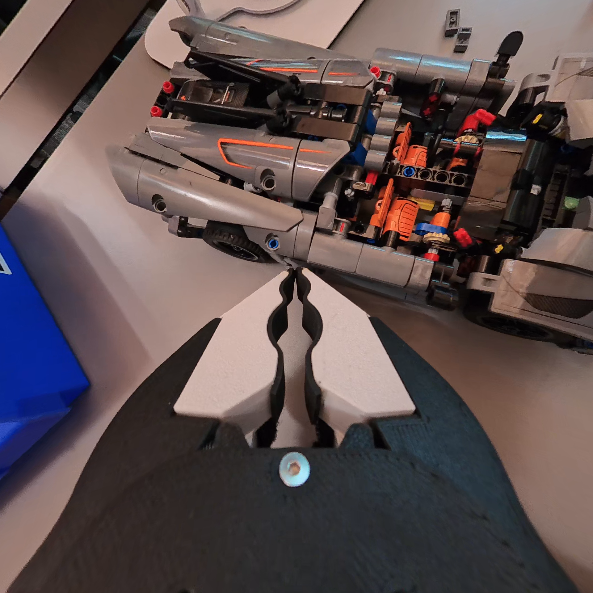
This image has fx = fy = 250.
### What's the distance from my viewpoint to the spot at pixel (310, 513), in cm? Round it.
4 cm.

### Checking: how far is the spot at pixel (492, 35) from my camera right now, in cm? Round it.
It's roughly 17 cm from the lens.

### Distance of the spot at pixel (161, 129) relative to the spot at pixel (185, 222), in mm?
That's roughly 50 mm.

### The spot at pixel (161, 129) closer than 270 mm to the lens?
yes

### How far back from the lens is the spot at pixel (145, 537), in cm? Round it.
4 cm.

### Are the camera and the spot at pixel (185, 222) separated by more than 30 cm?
no

